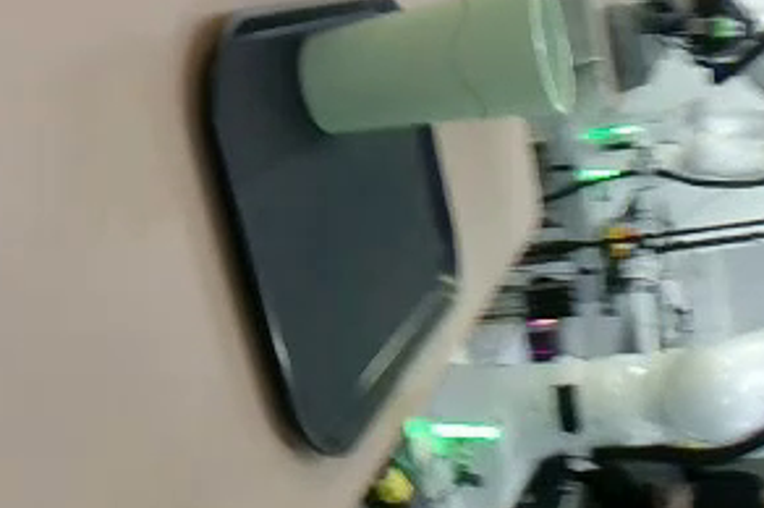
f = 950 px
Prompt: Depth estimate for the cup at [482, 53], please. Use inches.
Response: ~21.4 inches

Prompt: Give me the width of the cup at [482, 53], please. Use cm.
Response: ~6.9 centimeters

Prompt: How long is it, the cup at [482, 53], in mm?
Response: ~172 millimeters

